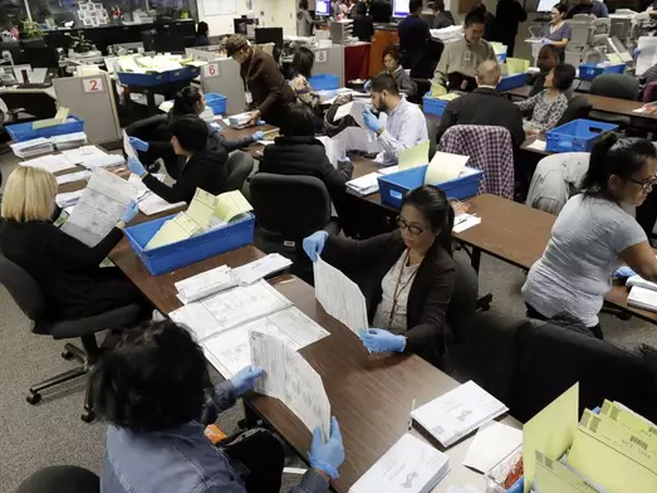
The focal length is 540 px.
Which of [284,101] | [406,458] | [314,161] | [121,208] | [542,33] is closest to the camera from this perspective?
[406,458]

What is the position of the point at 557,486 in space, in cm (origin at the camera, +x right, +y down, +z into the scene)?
(43, 45, 101)

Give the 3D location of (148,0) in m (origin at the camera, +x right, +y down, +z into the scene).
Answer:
(-3.27, -4.47, 9.75)

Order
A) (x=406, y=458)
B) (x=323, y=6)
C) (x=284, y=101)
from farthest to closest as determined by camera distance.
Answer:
(x=323, y=6), (x=284, y=101), (x=406, y=458)

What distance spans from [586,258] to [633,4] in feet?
24.4

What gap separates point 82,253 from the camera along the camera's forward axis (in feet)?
7.67

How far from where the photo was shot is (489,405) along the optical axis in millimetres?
1515

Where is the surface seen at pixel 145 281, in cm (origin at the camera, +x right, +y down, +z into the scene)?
(-78, 15, 227)

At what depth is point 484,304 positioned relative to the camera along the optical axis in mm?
3313

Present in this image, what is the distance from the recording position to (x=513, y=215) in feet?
9.15

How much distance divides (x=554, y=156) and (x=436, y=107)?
1978mm

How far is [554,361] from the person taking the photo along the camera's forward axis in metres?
1.58

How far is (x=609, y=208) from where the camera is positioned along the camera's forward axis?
6.29 feet

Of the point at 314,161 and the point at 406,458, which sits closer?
the point at 406,458

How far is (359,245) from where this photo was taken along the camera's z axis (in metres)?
2.26

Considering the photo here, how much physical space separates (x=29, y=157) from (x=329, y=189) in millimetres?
2311

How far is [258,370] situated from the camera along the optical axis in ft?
5.27

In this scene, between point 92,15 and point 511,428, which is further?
point 92,15

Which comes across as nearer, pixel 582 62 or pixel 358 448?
pixel 358 448

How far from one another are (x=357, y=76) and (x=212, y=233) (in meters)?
6.21

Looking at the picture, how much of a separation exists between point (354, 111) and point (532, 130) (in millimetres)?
1449

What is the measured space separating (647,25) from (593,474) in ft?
23.3

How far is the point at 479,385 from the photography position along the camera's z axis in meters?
1.71
